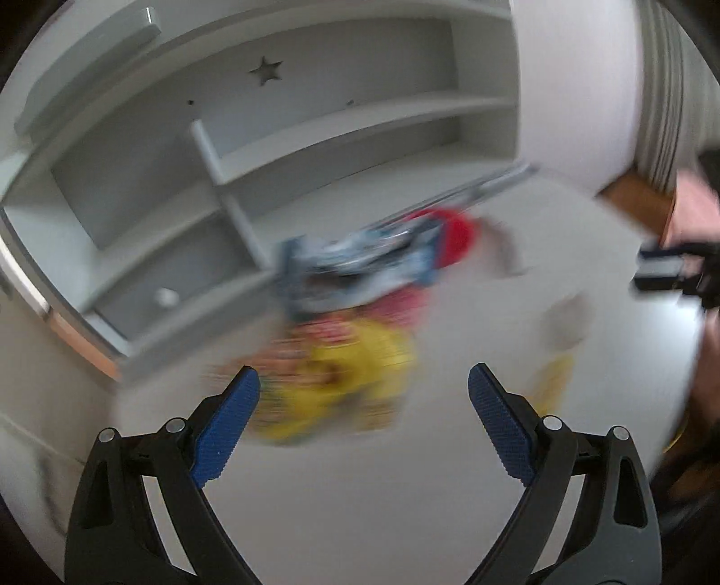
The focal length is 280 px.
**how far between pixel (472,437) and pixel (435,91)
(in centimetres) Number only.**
55.4

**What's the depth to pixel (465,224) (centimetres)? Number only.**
29.1

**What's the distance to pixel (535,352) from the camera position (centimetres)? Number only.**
20.0

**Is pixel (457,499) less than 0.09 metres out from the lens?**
No.

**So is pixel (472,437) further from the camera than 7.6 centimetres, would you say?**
Yes.

